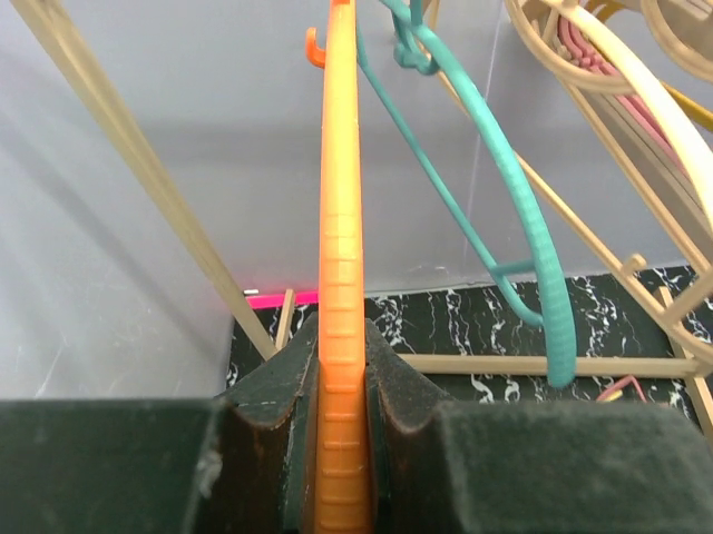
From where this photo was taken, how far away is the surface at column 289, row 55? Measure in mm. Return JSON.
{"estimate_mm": 447}
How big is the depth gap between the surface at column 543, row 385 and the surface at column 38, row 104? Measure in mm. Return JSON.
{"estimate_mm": 252}
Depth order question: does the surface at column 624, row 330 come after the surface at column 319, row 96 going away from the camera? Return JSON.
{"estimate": true}
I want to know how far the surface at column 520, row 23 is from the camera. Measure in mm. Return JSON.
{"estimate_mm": 279}
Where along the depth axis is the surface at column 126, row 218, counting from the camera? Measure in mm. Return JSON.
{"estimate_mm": 486}
